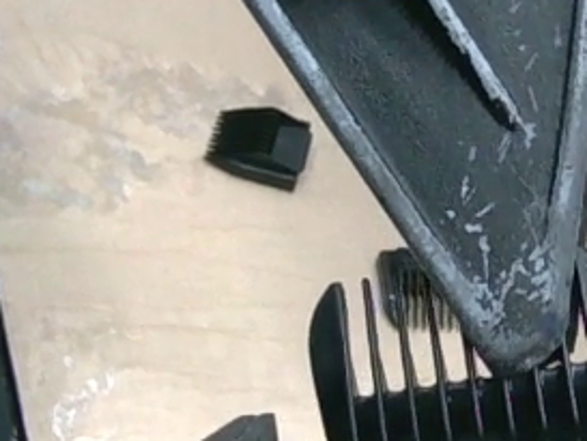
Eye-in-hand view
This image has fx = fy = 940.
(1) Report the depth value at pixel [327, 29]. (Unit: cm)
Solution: 14.7 centimeters
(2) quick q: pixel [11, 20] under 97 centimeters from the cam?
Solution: yes
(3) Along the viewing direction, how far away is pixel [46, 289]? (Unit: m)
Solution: 0.462 meters
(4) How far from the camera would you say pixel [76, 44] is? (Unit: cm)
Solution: 57.1 centimeters
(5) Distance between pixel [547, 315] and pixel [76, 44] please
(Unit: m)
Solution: 0.481 meters
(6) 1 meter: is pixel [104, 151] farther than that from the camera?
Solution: no
